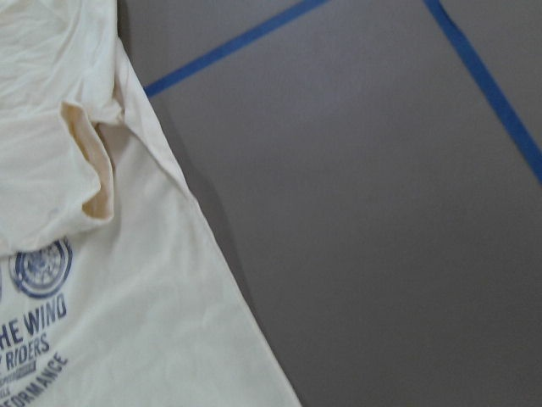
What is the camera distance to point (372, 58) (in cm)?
25.7

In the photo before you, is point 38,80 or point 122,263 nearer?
point 122,263

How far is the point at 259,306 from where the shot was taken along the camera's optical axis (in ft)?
0.814

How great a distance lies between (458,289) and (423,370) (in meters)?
0.050

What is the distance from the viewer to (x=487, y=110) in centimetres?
23.6

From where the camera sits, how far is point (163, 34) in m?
0.295

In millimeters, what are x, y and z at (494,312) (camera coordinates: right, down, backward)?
(125, 62, -219)

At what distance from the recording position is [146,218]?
0.275 m

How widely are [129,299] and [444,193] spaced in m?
0.215

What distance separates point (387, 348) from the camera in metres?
0.228

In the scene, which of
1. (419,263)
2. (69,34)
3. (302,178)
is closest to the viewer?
(419,263)

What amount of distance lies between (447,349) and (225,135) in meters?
0.191

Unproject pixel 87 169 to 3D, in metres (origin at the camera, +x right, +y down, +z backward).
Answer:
(-0.136, -0.024, -0.289)

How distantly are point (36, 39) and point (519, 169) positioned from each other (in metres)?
0.363

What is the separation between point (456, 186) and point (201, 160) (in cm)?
16.4

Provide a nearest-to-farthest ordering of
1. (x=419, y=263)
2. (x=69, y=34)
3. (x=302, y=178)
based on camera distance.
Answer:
(x=419, y=263), (x=302, y=178), (x=69, y=34)

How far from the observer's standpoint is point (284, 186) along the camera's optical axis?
25.7cm

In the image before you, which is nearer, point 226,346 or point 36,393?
point 226,346

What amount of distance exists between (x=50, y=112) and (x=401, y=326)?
294 mm

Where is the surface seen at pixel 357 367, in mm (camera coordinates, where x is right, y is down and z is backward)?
(50, 97, -230)

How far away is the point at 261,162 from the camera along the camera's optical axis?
263 mm

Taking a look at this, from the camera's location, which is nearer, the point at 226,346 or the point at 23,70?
the point at 226,346

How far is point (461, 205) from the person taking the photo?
0.231 metres
